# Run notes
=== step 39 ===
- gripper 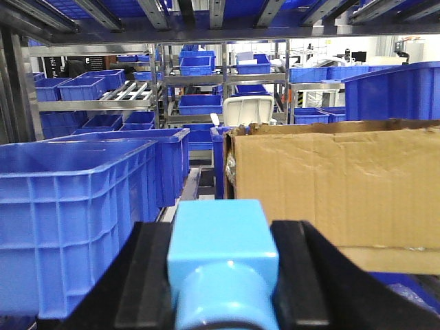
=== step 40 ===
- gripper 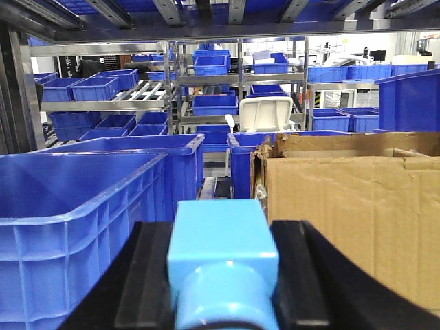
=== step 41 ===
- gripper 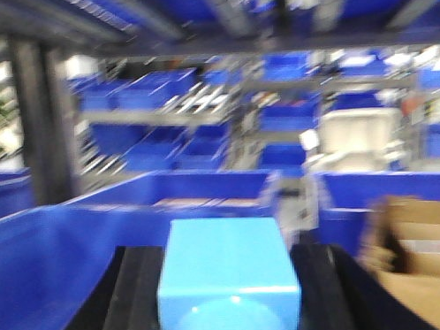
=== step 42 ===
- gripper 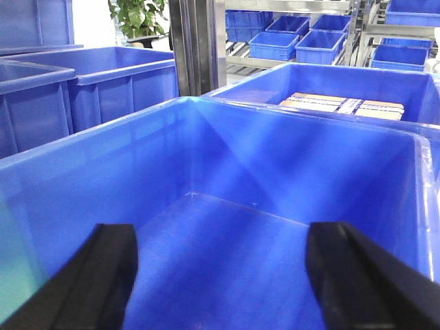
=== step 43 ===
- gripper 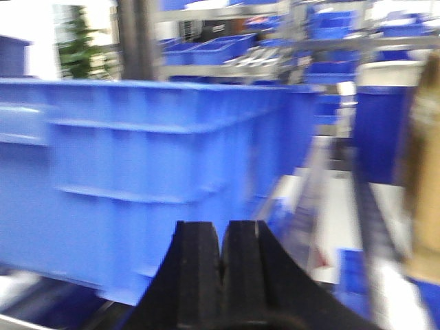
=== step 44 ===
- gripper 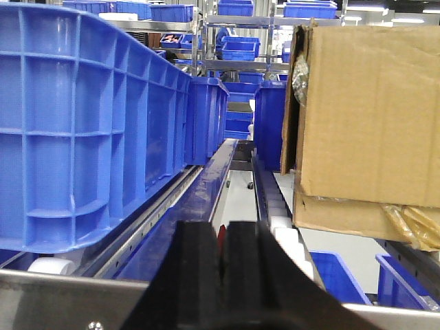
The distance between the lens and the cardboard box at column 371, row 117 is 302 mm.
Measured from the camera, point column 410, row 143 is 299 mm away.
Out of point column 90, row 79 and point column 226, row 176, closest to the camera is point column 90, row 79.
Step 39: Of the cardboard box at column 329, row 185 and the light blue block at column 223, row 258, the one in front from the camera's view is the light blue block.
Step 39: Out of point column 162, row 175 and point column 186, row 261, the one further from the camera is point column 162, row 175.
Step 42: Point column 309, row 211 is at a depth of 470 mm.
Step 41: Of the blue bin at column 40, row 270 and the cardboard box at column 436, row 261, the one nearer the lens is the cardboard box.
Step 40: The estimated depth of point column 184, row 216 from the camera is 106 mm.
